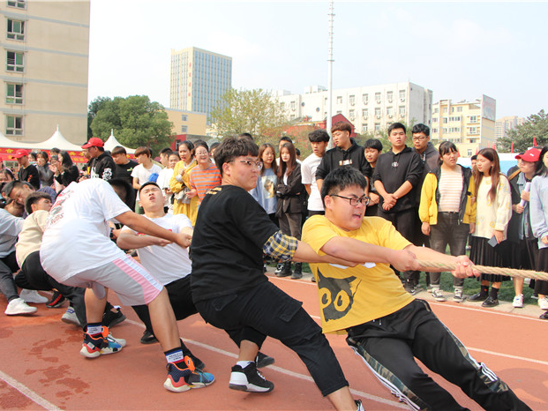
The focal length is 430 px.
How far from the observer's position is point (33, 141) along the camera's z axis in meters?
37.4

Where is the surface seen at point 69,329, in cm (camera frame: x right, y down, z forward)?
(-232, 140, 484)

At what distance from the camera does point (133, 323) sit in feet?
17.0

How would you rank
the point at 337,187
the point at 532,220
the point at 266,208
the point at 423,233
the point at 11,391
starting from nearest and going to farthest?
1. the point at 337,187
2. the point at 11,391
3. the point at 532,220
4. the point at 423,233
5. the point at 266,208

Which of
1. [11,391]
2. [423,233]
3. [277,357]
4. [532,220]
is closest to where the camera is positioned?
[11,391]

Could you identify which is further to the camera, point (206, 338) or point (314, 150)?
point (314, 150)

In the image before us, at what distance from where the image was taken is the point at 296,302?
9.73 ft

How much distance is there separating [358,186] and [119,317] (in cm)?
362

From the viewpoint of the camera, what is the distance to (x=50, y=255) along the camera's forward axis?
136 inches

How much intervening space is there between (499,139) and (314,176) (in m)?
36.0

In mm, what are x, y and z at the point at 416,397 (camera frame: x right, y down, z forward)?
(793, 1066, 2427)

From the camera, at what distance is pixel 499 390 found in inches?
97.0

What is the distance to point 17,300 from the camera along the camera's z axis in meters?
5.26

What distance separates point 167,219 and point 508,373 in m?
3.39

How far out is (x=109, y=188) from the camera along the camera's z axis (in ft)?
12.1

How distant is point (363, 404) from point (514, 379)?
4.74 ft

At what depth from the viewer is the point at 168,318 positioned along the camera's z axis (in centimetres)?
343

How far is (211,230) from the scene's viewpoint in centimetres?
290

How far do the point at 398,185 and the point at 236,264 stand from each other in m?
4.03

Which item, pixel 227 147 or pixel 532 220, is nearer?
pixel 227 147

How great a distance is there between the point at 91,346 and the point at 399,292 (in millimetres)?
2892

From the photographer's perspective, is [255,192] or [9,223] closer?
[9,223]

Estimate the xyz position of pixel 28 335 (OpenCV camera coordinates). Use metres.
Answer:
(-2.64, 1.40, 4.58)
